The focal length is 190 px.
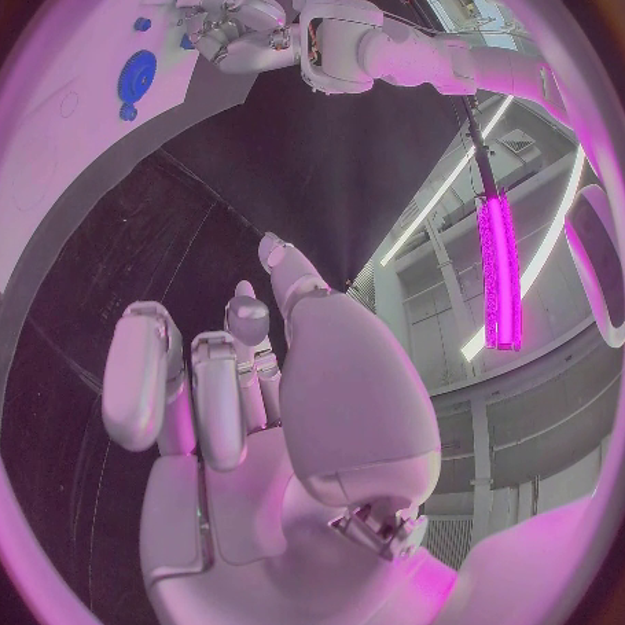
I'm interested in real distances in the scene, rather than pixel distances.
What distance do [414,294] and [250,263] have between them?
2604 mm

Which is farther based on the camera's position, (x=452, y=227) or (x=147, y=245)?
(x=452, y=227)

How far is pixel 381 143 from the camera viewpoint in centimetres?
75.3

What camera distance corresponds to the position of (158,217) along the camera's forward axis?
0.558m

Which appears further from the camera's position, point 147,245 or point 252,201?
point 252,201

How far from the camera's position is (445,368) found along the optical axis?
76.87 inches

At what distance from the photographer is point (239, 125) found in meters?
0.581

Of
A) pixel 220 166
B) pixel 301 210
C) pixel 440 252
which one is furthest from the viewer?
pixel 440 252

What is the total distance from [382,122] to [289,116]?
1.470 ft

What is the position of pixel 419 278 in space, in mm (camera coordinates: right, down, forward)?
(1737, -444, 2715)

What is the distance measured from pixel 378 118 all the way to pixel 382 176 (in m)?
0.272

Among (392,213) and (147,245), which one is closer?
(147,245)

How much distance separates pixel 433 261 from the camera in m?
2.453

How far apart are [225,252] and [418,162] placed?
1.153m

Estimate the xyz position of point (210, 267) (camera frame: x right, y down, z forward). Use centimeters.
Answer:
(-45.3, -16.5, 74.3)

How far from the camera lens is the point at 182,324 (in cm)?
61.9

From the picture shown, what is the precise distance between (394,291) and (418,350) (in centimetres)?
76.3

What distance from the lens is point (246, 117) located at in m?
0.566

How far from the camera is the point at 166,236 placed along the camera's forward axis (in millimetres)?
590

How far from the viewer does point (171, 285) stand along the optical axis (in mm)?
602

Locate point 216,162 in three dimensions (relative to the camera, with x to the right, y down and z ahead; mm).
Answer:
(-420, -541, 655)

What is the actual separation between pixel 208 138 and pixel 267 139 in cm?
25.7

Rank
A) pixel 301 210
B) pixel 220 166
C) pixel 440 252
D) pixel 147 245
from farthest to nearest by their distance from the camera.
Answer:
pixel 440 252
pixel 301 210
pixel 220 166
pixel 147 245
